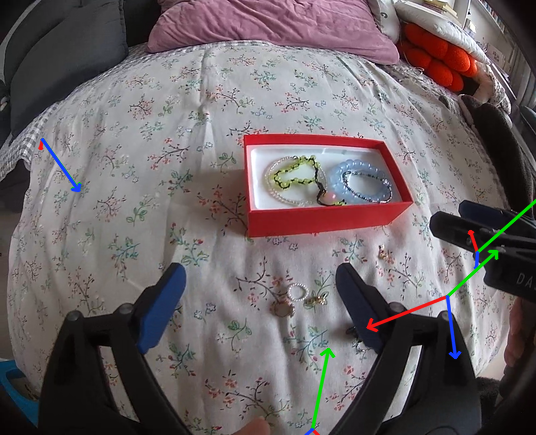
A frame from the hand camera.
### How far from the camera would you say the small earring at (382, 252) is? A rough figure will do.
about 0.20m

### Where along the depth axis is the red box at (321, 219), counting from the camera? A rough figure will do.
about 0.19m

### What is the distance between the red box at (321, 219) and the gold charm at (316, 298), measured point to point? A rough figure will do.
about 0.08m

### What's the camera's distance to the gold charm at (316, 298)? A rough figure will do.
about 0.18m

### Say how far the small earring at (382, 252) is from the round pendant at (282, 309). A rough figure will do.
about 0.13m

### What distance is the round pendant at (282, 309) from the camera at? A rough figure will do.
about 0.18m

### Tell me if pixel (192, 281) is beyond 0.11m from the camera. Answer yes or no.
yes

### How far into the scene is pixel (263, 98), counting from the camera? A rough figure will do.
about 0.30m

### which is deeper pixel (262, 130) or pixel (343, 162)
pixel (262, 130)

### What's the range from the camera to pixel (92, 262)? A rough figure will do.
about 0.18m

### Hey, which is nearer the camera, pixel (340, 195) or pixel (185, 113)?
pixel (340, 195)

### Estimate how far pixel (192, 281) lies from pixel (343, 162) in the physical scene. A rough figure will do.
about 0.20m

